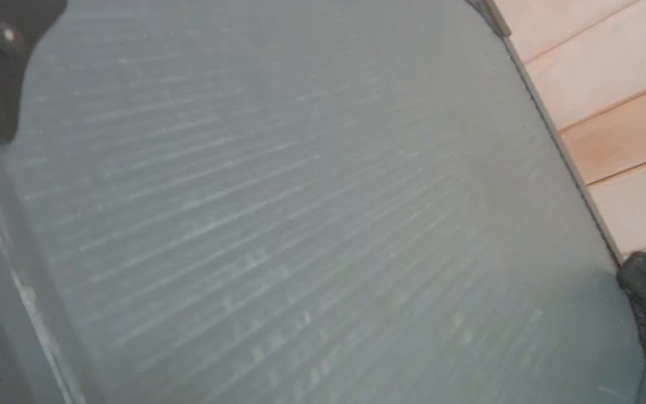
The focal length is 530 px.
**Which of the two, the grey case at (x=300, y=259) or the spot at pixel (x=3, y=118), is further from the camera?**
the grey case at (x=300, y=259)

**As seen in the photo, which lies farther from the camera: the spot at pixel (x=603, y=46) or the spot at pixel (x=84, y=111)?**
the spot at pixel (x=603, y=46)

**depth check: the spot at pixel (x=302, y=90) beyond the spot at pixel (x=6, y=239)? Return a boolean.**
true

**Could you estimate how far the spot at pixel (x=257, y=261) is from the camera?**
about 104 mm

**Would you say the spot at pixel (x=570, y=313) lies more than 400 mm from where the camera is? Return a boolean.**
false

